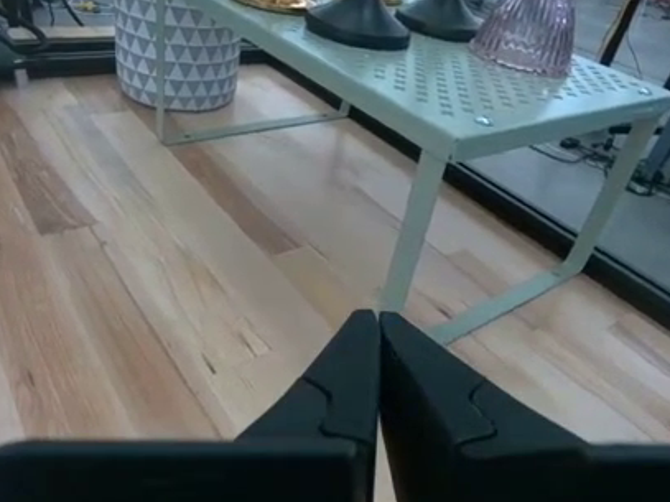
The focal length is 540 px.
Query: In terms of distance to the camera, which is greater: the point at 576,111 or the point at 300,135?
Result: The point at 300,135.
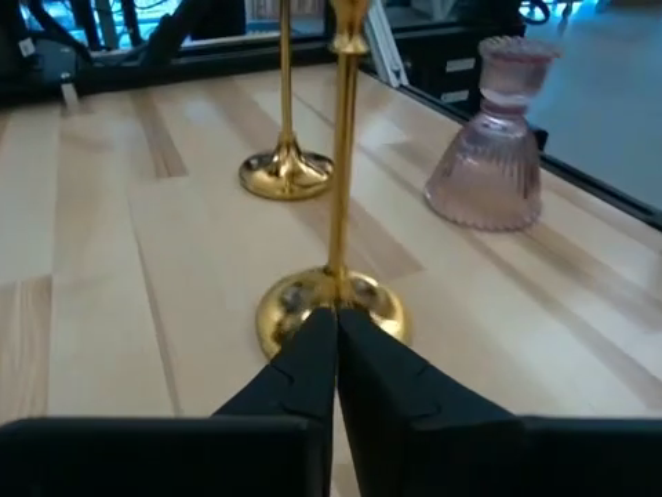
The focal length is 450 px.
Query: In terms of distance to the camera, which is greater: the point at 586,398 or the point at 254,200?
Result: The point at 254,200.
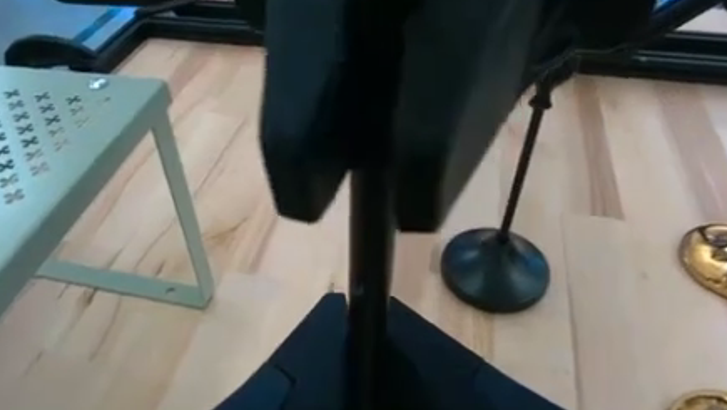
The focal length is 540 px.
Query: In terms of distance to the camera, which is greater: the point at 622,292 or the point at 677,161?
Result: The point at 677,161.
